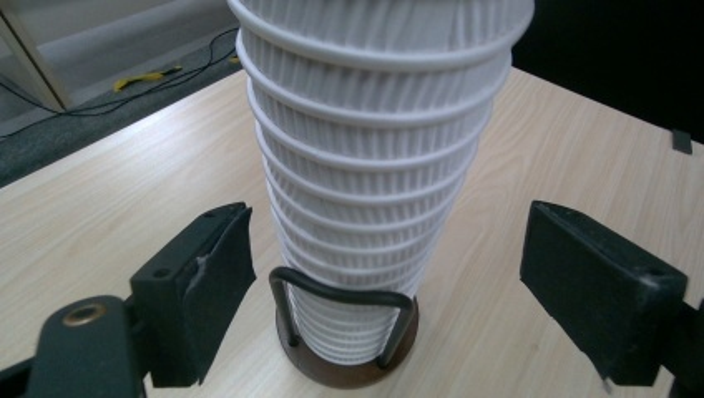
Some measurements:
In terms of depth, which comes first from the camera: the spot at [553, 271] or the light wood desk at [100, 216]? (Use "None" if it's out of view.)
Comparing the spot at [553, 271] with the light wood desk at [100, 216], the nearer to the camera is the spot at [553, 271].
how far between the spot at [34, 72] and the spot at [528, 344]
Measured in 3D, the distance from the spot at [34, 72] to the spot at [528, 344] is 1.639 m.
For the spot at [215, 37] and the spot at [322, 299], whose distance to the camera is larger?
Ranking the spot at [215, 37] and the spot at [322, 299] by depth, the farther comes out as the spot at [215, 37].
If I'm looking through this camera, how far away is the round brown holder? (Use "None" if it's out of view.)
The distance from the camera to the round brown holder is 0.248 m.
